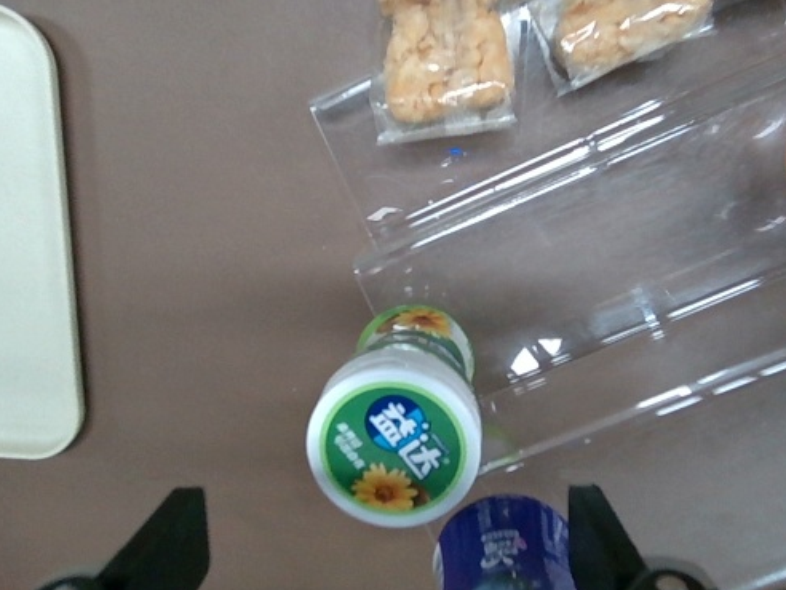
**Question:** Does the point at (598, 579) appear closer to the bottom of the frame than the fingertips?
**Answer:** yes

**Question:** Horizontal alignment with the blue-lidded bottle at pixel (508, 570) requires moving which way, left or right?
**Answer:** right

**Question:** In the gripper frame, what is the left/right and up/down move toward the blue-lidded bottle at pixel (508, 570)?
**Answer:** right 3.2 cm; down 3.1 cm

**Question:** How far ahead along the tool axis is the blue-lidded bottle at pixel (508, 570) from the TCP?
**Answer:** 1.6 cm

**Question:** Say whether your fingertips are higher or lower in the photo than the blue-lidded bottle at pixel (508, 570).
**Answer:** higher

